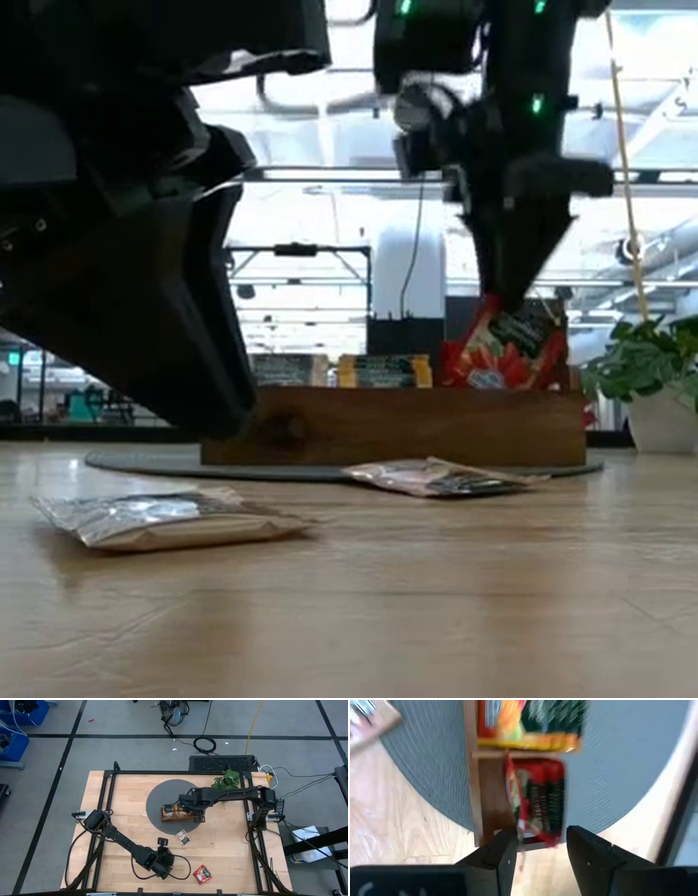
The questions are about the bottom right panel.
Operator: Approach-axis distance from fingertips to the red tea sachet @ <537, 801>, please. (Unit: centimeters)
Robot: approx. 2.9 centimeters
